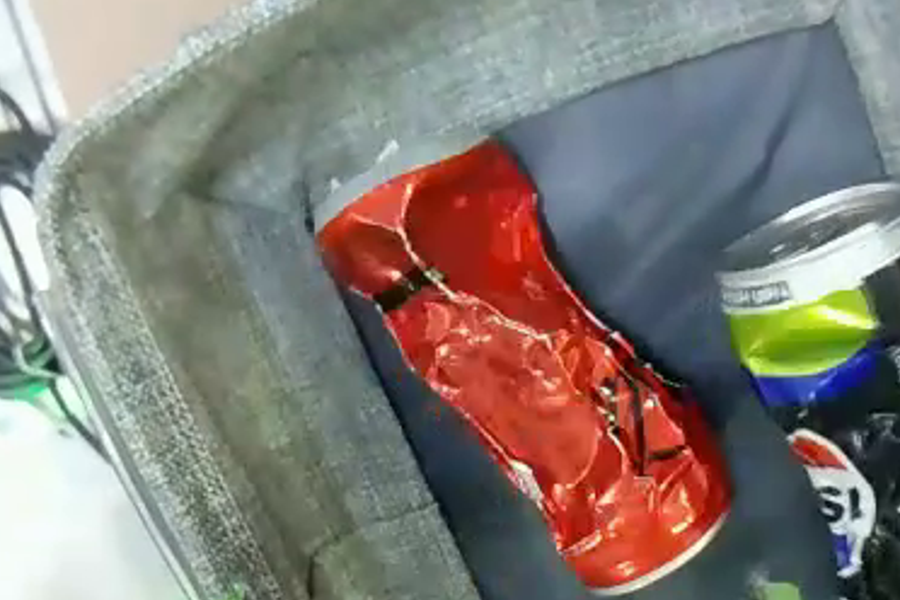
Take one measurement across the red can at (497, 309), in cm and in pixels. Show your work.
Physical size ≈ 13.6 cm
Edges: (381, 164), (693, 555)
Apparent size = sqrt((693 - 381)^2 + (555 - 164)^2) = 500 px
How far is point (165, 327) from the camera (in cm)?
21.7
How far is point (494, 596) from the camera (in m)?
0.288
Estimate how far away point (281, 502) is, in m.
0.257
